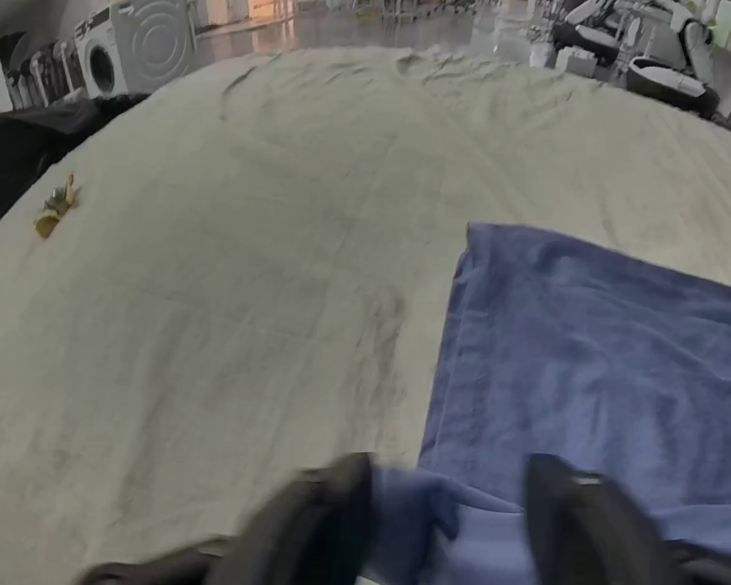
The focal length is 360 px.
Which one is less deep in the scene, pixel (x=503, y=530) or pixel (x=244, y=28)? pixel (x=503, y=530)
I want to know how far pixel (x=244, y=28) is from pixel (x=503, y=530). (in m) 6.62
Please identify which of pixel (x=565, y=30) and pixel (x=298, y=93) is nearest the camera. pixel (x=298, y=93)
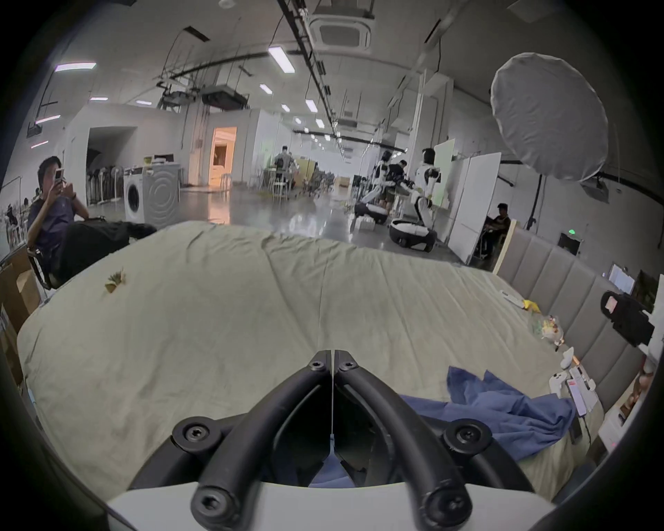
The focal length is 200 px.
Which one is less deep in the scene, pixel (x=327, y=159) or pixel (x=421, y=136)? pixel (x=421, y=136)
I want to know how far pixel (x=413, y=113) is from pixel (x=409, y=241). (in m) 5.75
Please identify which of pixel (x=330, y=257) and pixel (x=409, y=241) is nearest the camera. pixel (x=330, y=257)
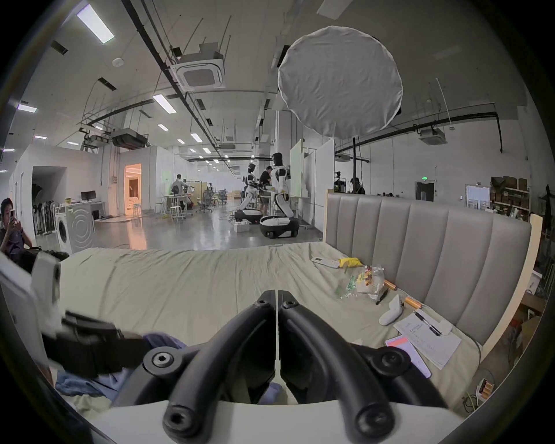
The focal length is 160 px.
Which one is less deep in the scene, pixel (x=277, y=172) or pixel (x=161, y=161)? pixel (x=277, y=172)
I want to know how far pixel (x=140, y=174) is from pixel (x=240, y=242). (in m) 6.47
Please identify which of pixel (x=271, y=77) and pixel (x=140, y=174) is nearest the camera. pixel (x=271, y=77)
